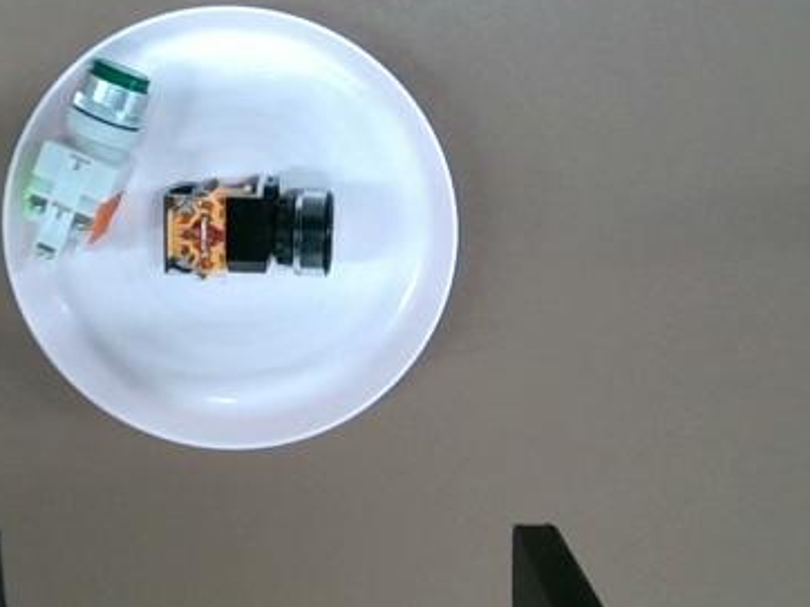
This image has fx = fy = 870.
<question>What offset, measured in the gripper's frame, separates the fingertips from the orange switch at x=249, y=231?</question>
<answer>0 inches to the left, 1 inch up and 7 inches forward</answer>
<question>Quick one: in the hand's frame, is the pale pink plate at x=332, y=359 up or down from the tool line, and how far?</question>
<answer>1 inch down</answer>
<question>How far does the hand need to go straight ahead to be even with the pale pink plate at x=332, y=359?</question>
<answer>8 inches</answer>
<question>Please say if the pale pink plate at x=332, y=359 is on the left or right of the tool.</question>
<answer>right</answer>
